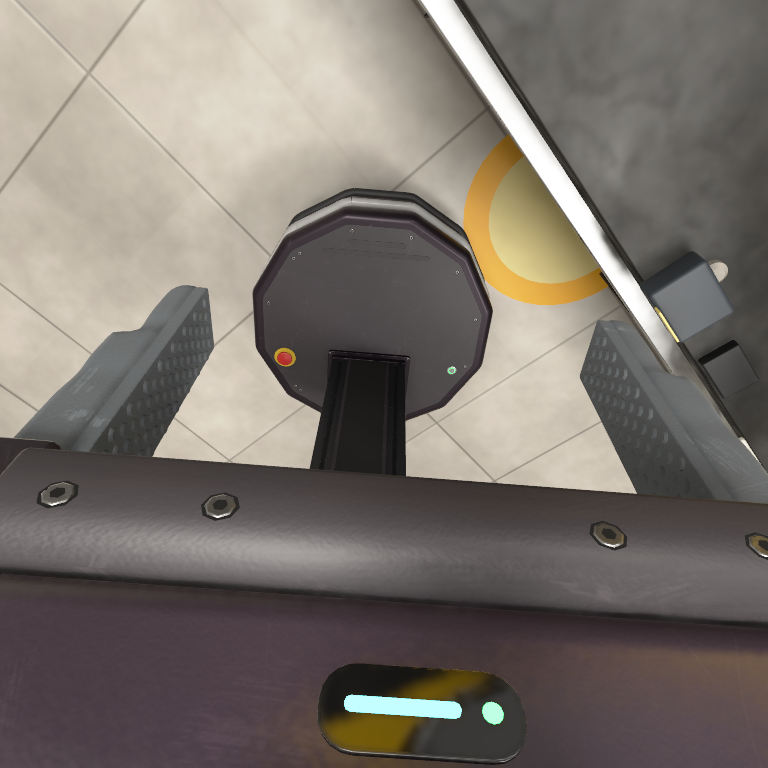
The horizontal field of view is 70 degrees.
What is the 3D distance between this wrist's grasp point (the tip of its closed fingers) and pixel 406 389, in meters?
1.099

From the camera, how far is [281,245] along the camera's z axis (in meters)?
1.097

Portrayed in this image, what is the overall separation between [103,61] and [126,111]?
0.097 metres

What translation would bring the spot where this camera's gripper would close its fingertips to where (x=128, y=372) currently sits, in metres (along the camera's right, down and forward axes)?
(-0.059, 0.012, -0.045)

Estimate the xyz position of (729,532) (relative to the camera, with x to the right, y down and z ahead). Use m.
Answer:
(0.046, 0.020, 0.074)

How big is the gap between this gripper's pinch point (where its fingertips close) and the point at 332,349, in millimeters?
1061

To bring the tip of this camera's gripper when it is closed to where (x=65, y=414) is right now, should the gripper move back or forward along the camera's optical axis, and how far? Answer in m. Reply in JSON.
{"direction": "back", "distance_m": 0.060}

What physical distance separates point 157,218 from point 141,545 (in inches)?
56.32

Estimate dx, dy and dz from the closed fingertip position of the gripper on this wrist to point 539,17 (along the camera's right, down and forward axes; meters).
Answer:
(0.101, -0.235, 0.213)

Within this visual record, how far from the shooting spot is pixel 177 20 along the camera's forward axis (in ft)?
3.637

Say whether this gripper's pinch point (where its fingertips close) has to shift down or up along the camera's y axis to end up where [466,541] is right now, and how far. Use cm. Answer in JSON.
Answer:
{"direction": "down", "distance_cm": 3.5}

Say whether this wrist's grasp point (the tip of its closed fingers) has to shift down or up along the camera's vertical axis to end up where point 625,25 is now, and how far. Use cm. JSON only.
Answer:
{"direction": "up", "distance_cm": 23.0}

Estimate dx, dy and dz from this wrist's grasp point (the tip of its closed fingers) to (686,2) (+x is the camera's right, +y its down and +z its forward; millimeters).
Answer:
(197, -240, 206)

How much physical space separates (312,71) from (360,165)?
0.209 meters

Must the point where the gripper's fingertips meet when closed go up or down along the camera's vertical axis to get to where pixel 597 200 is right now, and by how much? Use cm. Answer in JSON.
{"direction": "up", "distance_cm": 13.2}

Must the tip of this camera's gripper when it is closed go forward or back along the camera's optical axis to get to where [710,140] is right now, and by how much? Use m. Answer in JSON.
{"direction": "forward", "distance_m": 0.252}

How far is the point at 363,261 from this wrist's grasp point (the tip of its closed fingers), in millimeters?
969

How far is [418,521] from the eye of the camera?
7.1cm

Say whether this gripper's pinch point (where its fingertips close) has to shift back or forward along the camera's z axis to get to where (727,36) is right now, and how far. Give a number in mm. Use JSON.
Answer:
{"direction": "forward", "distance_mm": 216}

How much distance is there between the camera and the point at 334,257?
3.611 feet
